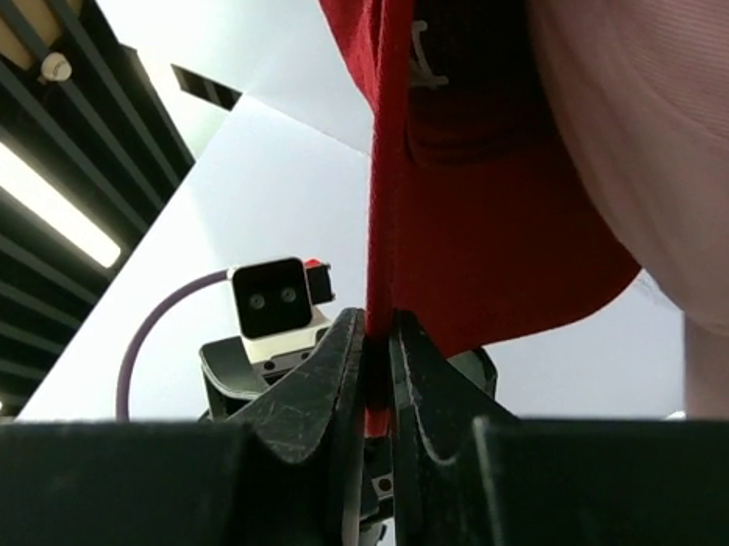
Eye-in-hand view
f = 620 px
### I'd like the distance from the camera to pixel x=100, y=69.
2.233 meters.

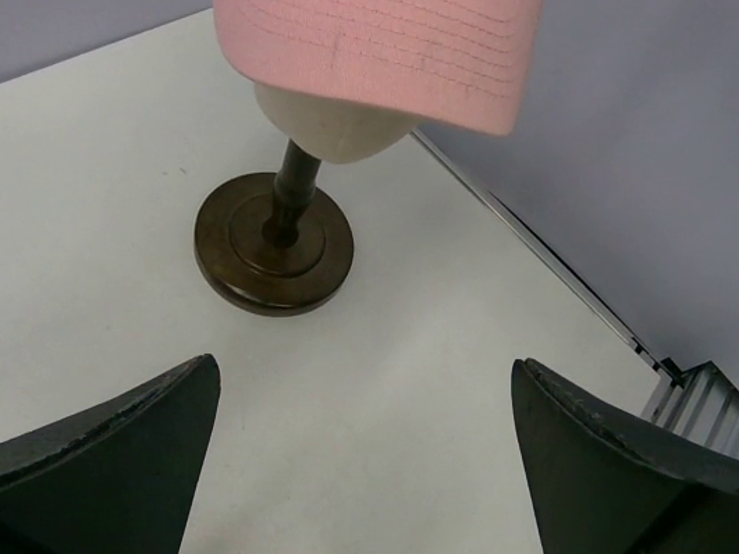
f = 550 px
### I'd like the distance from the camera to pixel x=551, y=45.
0.576 meters.

